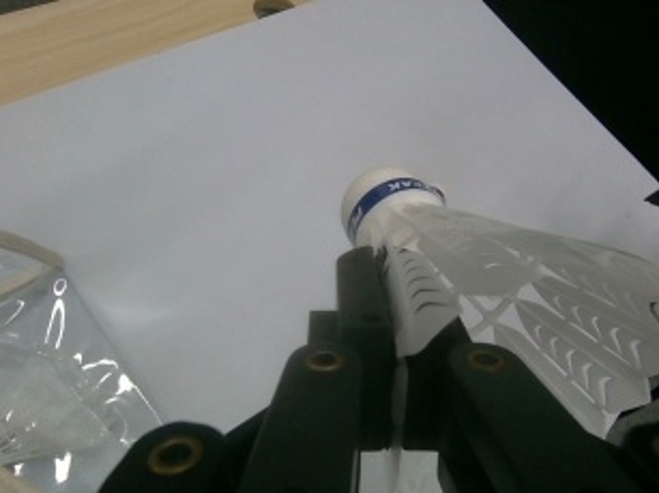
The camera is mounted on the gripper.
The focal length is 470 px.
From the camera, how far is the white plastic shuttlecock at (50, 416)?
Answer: 11.1 in.
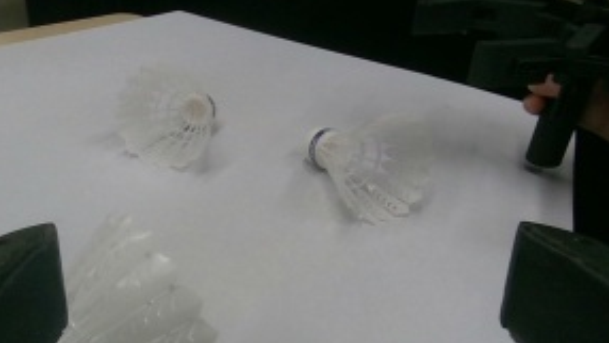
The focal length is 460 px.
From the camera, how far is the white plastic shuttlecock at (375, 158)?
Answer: 10.6 in.
